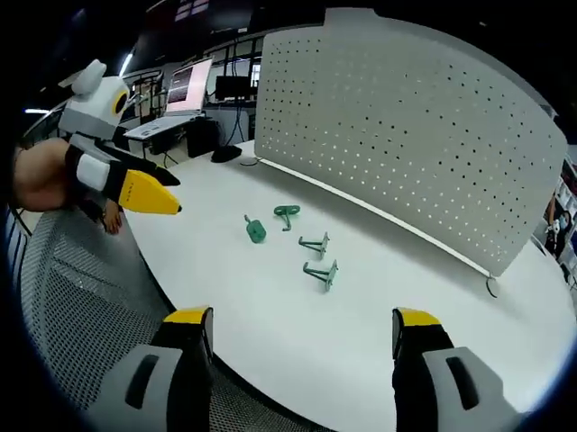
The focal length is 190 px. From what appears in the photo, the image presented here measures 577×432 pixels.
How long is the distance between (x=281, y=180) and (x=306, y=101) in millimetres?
192

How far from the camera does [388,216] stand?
14.47 inches

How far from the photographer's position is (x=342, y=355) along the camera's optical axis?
6.34 inches

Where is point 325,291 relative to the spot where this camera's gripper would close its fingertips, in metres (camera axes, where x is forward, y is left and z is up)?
(0.098, -0.021, -0.033)

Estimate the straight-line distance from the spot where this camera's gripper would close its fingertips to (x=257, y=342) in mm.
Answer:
96

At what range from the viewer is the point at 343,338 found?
17.6cm

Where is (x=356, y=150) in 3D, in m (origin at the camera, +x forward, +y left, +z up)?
(0.344, -0.111, 0.137)

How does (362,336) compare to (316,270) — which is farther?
(316,270)

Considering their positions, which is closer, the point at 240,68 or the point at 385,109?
the point at 385,109

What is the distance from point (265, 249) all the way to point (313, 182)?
23.7 cm

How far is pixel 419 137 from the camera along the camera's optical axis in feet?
0.843

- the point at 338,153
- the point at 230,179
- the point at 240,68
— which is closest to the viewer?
the point at 338,153

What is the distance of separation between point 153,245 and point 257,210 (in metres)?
0.195

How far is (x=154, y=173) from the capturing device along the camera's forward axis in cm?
18.6

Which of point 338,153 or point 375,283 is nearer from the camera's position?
point 375,283

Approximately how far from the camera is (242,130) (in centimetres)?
209.1

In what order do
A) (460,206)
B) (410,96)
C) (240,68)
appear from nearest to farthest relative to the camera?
1. (410,96)
2. (460,206)
3. (240,68)

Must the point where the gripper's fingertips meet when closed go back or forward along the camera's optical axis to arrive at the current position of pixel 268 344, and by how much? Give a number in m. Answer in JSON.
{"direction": "forward", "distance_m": 0.037}

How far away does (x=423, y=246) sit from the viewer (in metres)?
0.311

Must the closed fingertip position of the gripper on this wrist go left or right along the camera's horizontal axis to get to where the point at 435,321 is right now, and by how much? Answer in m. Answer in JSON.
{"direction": "right", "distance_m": 0.058}

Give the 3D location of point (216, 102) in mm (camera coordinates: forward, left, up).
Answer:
(2350, 1294, 1860)

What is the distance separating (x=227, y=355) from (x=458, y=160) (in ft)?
1.395

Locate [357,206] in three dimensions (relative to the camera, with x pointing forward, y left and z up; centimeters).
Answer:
(38.9, -12.2, 3.0)

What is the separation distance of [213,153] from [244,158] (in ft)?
0.336

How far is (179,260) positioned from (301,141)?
0.346 m

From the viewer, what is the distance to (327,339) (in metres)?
0.175

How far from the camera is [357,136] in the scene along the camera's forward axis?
12.90 inches
